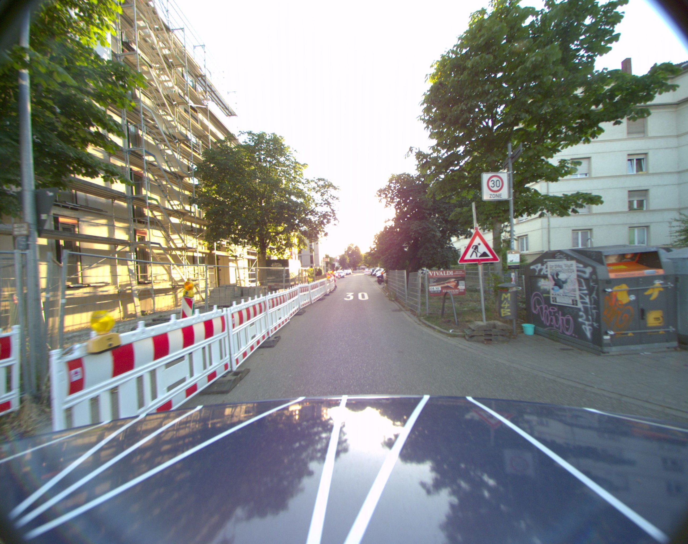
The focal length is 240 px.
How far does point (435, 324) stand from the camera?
7089 millimetres

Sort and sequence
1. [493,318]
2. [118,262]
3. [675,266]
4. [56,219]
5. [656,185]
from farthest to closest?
[656,185]
[118,262]
[56,219]
[493,318]
[675,266]

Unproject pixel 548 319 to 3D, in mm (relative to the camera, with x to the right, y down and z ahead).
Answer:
(4160, 907, 4941)

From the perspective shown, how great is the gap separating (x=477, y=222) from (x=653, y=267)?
358cm

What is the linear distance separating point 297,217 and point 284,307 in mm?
8570

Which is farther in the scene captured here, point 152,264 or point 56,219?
point 152,264

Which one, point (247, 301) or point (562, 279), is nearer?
point (562, 279)

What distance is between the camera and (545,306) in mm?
4960

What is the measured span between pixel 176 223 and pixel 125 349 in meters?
15.5

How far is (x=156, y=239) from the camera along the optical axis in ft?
38.2

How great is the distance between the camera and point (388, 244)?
14990 millimetres

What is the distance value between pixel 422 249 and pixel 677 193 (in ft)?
78.1

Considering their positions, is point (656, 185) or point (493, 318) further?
point (656, 185)

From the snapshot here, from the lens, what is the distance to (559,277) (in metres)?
4.53

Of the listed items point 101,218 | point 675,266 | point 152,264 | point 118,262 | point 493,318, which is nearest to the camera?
point 675,266

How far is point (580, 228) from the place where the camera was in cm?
2037

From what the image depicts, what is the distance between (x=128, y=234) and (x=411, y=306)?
484 inches

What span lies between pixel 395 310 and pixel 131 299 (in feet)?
41.1

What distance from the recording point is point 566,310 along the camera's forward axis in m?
4.45

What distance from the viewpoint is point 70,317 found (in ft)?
29.9

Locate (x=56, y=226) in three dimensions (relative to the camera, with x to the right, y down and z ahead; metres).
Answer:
(-10.65, -1.77, 8.89)

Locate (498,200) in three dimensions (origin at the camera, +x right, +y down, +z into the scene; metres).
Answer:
(3.27, -1.59, 5.15)

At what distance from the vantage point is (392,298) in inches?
508
